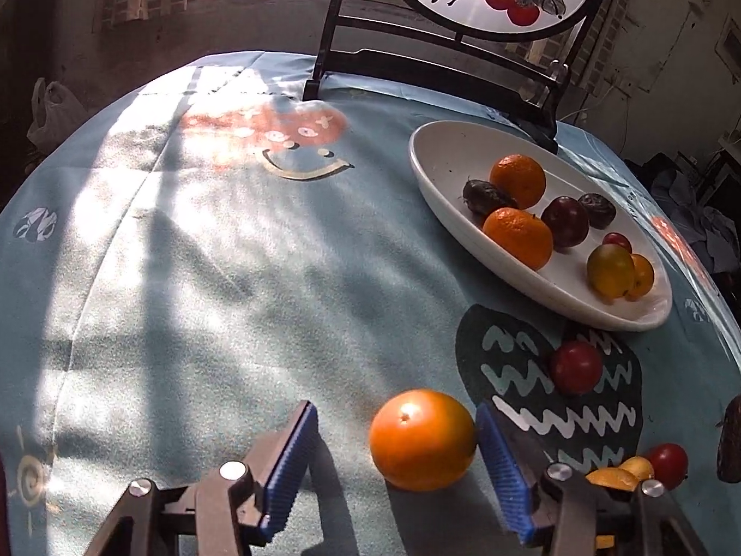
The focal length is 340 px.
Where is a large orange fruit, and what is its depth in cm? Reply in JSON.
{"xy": [421, 435], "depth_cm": 10.1}
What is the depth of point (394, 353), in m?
0.16
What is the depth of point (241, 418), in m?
0.12
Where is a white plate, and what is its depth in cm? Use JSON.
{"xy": [449, 152], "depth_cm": 27.7}
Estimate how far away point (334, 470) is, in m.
0.12
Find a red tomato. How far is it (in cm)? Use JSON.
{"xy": [576, 364], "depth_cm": 15.6}
